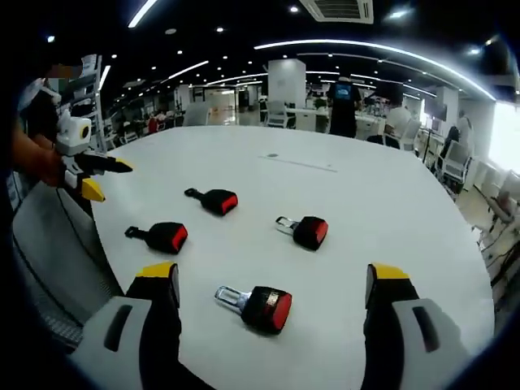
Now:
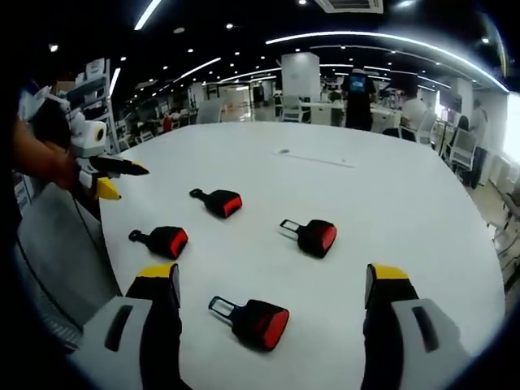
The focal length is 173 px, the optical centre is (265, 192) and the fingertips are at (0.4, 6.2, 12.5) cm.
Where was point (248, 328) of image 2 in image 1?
[254, 314]
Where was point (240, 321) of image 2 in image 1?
[246, 308]
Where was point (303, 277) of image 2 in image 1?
[299, 268]
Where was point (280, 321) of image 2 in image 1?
[285, 304]
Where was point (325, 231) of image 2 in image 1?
[318, 226]
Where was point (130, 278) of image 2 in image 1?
[129, 275]
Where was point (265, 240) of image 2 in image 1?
[262, 236]
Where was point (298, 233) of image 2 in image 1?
[293, 229]
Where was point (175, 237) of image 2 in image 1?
[175, 233]
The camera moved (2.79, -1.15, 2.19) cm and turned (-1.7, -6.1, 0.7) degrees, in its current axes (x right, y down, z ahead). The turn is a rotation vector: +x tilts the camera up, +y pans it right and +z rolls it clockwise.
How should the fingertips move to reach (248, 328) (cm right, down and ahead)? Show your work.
In image 1: (254, 314)
Lens distortion: too large to triangulate
Depth: about 13.1 cm
Right of the camera: about -1.8 cm
Down from the camera: about 13.6 cm
From the fingertips = (right, down, depth) - fingertips = (-1.8, 13.6, 13.1) - (0.4, 6.2, 12.5) = (-2.2, 7.4, 0.6) cm
Between the fingers? no
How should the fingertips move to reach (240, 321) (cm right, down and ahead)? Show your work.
In image 1: (246, 308)
Lens distortion: too large to triangulate
Depth: about 14.1 cm
Right of the camera: about -2.7 cm
Down from the camera: about 13.5 cm
From the fingertips = (right, down, depth) - fingertips = (-2.7, 13.5, 14.1) - (0.4, 6.2, 12.5) = (-3.1, 7.3, 1.6) cm
Between the fingers? no
